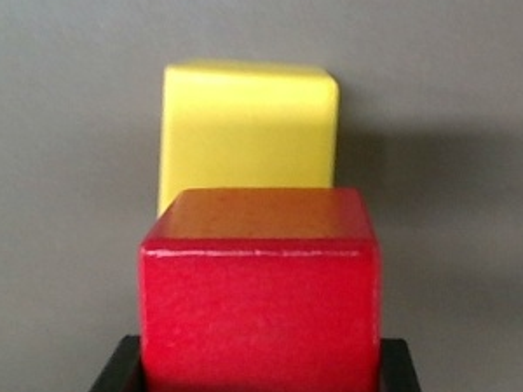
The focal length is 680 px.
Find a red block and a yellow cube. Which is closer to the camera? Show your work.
Red block: at (258, 277), depth: about 13.6 cm
Yellow cube: at (248, 124), depth: about 19.2 cm
Comparison: 13.6 < 19.2
Closer: red block
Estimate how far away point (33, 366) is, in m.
0.253
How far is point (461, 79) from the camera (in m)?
0.241
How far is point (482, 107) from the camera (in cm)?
24.3
